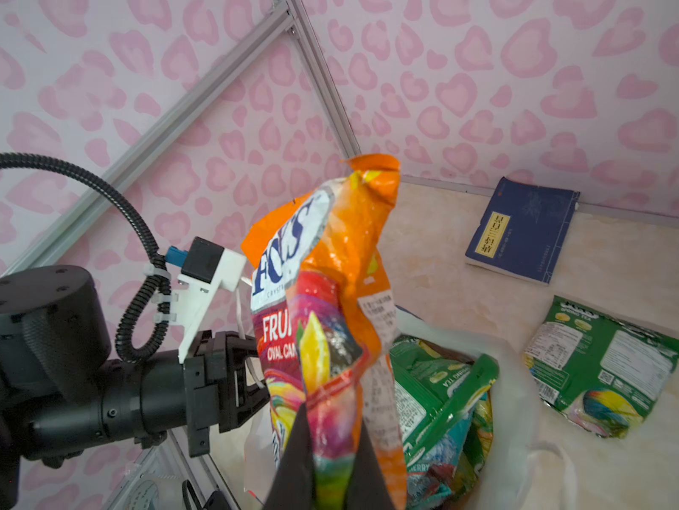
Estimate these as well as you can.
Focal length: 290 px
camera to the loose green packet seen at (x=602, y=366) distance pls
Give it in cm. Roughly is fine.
37 cm
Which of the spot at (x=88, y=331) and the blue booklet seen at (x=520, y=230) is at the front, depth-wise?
The spot at (x=88, y=331)
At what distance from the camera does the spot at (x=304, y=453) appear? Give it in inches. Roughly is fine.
3 in
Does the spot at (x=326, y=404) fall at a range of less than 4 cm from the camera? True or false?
False
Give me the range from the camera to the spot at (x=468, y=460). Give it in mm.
309 mm
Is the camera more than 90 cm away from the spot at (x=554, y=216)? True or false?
False
